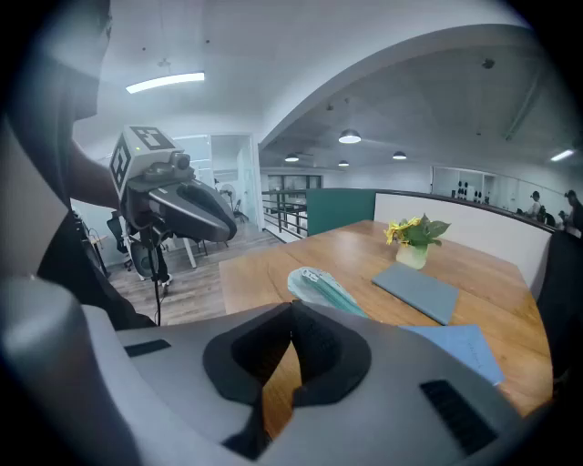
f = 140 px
the spot at 176,288 depth from viewpoint: 140.1 cm
far object the spot at 260,260 vs the spot at 215,313: the spot at 215,313
depth order the spot at 298,336 vs the spot at 395,126 - farther: the spot at 395,126
the spot at 405,227 camera depth: 36.8 cm
sensor-to-spot at 174,260 distance: 208.4 cm
